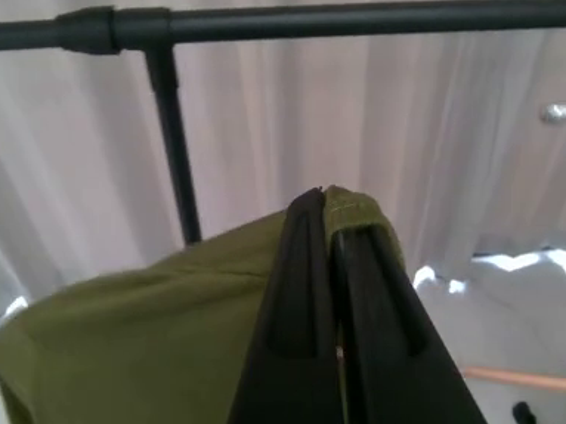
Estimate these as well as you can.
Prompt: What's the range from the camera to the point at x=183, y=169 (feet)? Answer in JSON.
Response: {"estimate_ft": 1.6}

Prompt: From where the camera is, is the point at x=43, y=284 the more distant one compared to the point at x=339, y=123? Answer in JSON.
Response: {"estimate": true}

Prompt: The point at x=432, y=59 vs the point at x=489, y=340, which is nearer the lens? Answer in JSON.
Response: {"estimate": "point at x=432, y=59"}

